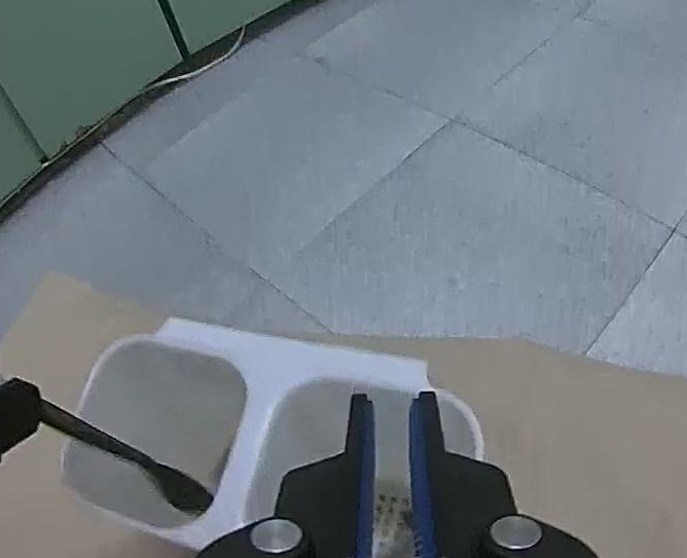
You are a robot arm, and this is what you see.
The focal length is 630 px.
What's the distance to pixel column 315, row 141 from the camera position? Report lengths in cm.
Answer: 127.9 centimetres.
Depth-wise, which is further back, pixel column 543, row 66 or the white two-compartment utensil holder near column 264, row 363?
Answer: Pixel column 543, row 66.
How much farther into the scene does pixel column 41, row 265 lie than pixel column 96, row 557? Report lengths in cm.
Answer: 92.0 centimetres.
